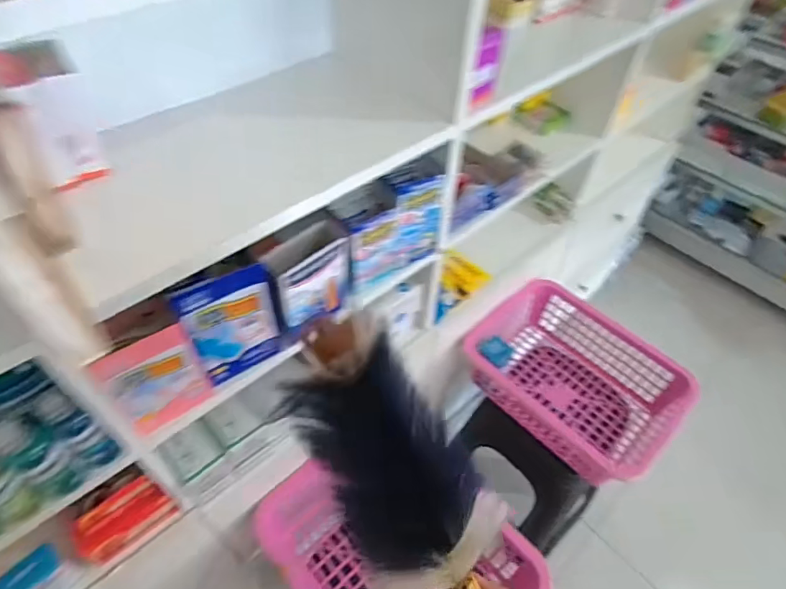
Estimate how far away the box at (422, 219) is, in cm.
69.3
